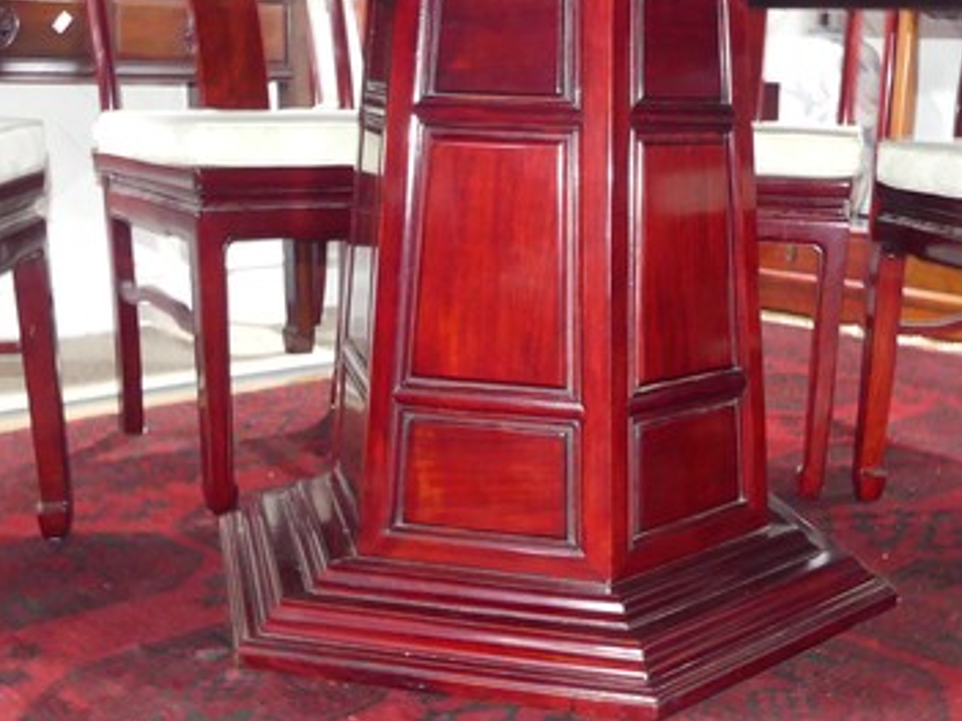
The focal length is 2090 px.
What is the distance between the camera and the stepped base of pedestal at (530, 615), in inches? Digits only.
88.0
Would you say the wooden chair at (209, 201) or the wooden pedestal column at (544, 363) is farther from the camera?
wooden chair
